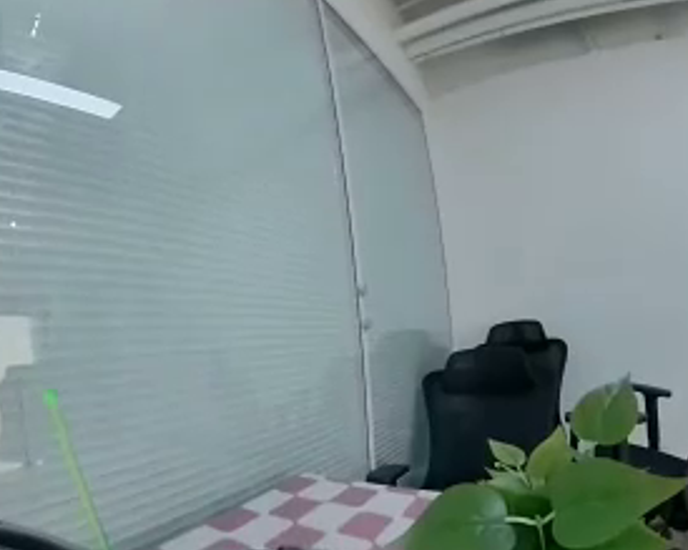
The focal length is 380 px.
Which sits closer to the camera, the surface at (x=199, y=536) or the surface at (x=317, y=101), in this frame? Return JSON.
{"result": "surface at (x=199, y=536)"}

Give an estimate of the distance between the surface at (x=219, y=182) and the surface at (x=428, y=282). Measure in cm. Roughly is fine. Return JSON.
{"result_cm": 123}

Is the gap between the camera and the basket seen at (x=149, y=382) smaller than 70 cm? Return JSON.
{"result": null}

What's the range from the camera to the office chair seen at (x=500, y=393) in cm? Roughly is fine. Return JSON.
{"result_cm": 132}

